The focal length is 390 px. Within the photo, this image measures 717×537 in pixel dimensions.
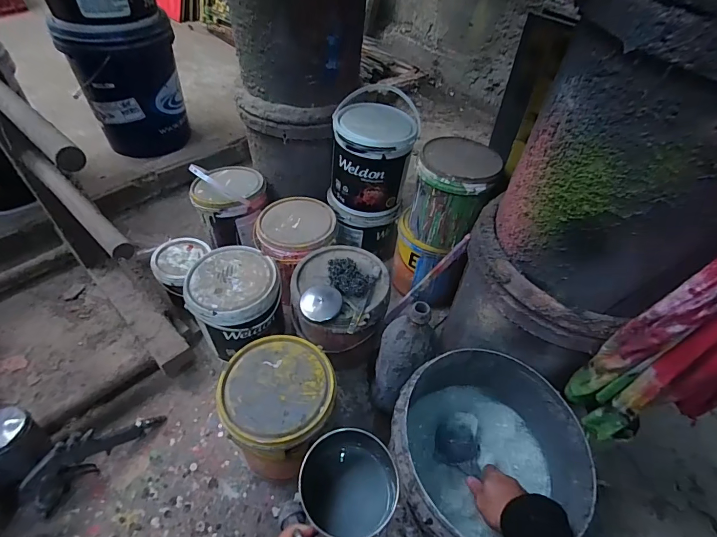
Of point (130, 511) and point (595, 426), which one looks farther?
point (130, 511)

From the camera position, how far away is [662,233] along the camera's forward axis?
39.2 centimetres

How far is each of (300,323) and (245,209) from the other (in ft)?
1.039

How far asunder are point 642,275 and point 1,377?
1.131m

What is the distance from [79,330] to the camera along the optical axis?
870mm

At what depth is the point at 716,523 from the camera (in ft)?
2.369

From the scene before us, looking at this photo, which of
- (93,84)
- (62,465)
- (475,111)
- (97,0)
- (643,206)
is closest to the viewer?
(643,206)

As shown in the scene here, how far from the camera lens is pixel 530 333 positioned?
0.558 meters

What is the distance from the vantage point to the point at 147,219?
1.192m

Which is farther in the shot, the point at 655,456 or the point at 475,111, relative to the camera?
the point at 475,111

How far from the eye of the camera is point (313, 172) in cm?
95.8

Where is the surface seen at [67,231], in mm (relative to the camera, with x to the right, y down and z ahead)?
(-665, -85, 880)

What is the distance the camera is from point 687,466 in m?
0.771

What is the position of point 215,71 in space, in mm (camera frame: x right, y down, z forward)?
(-706, -974, 1905)

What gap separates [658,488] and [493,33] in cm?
176.0

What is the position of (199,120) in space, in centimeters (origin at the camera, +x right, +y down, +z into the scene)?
(-63.4, -59.1, 153.6)

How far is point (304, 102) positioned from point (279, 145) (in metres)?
0.126

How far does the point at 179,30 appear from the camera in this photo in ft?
7.067

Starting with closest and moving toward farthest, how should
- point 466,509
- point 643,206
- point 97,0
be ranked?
point 643,206, point 466,509, point 97,0

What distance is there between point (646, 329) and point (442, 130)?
56.19 inches

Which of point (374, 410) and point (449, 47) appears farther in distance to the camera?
point (449, 47)

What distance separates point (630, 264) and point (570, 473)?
0.311 metres

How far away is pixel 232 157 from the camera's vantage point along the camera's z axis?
1327 mm
